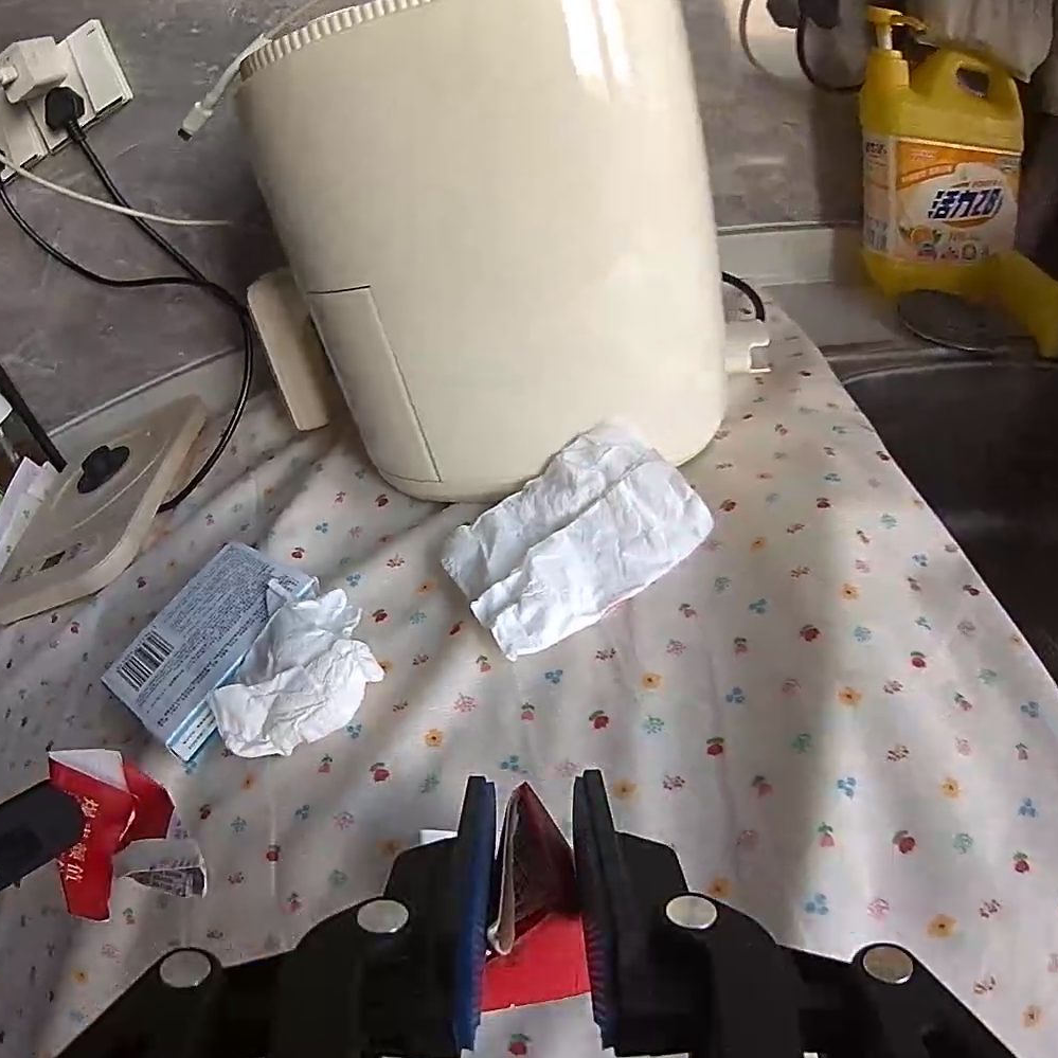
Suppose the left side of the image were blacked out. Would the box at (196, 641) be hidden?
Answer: Yes
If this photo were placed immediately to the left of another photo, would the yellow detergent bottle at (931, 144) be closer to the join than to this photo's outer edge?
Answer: Yes
